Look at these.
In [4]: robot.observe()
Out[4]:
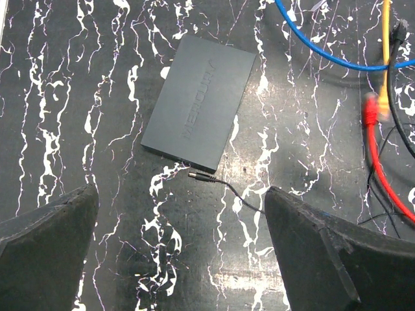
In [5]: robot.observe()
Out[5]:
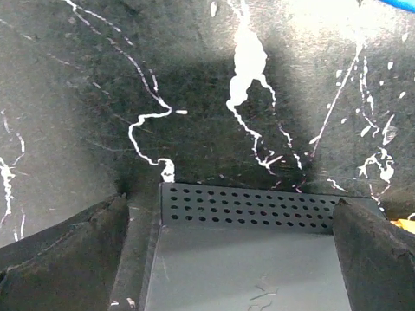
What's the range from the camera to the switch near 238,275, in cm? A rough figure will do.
15 centimetres
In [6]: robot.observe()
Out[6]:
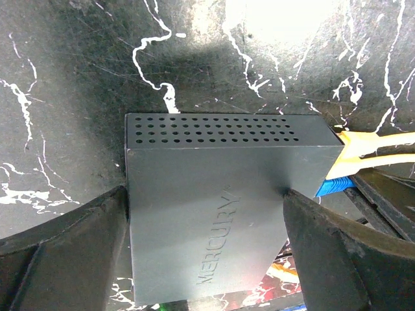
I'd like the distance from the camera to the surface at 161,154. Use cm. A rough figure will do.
11 centimetres
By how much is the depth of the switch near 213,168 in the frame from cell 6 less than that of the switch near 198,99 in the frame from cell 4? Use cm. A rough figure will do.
23 centimetres
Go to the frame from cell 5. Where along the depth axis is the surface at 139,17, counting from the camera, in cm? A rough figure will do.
11 centimetres
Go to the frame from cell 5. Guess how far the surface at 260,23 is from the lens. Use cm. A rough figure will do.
12 centimetres
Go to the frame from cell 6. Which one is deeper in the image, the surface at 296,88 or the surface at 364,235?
The surface at 296,88
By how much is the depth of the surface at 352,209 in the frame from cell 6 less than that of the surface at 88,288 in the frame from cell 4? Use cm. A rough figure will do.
11 centimetres
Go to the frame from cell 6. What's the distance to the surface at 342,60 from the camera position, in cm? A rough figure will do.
13 centimetres
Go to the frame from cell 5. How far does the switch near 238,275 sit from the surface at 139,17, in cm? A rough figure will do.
10 centimetres
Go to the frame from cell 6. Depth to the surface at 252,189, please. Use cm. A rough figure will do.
14 centimetres
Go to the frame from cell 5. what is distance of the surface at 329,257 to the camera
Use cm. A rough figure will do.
15 centimetres
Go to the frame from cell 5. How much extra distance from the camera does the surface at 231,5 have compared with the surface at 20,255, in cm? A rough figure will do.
3 centimetres
